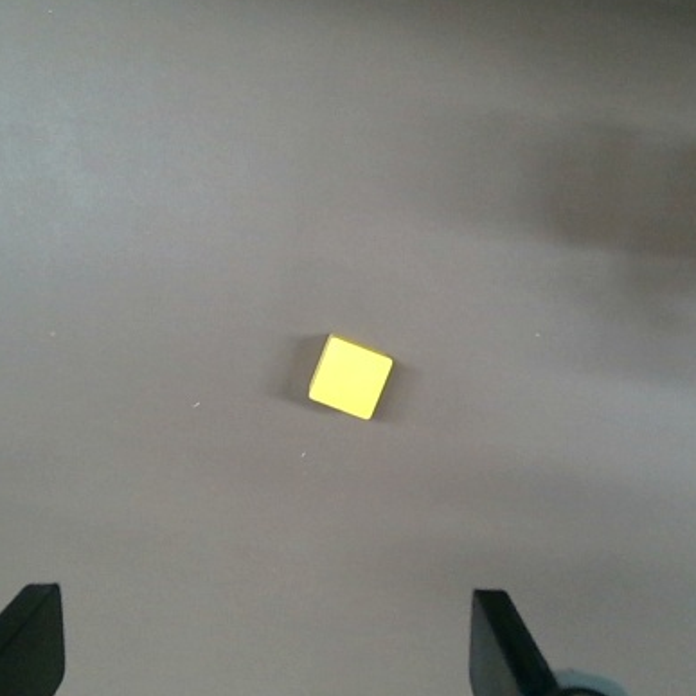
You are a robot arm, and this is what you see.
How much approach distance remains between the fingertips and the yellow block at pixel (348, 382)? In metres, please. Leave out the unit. 0.363
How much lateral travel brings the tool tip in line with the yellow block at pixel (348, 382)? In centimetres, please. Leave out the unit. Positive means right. 3.6
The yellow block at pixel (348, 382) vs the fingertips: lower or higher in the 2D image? higher
